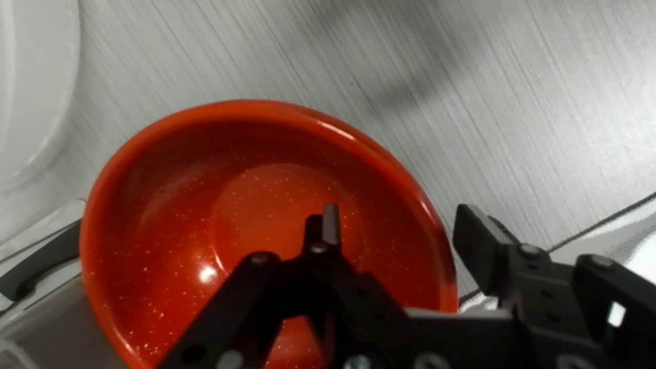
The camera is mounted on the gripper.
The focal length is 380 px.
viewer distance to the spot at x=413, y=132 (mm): 182
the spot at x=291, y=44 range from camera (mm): 180
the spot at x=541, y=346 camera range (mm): 77
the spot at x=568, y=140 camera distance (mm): 171
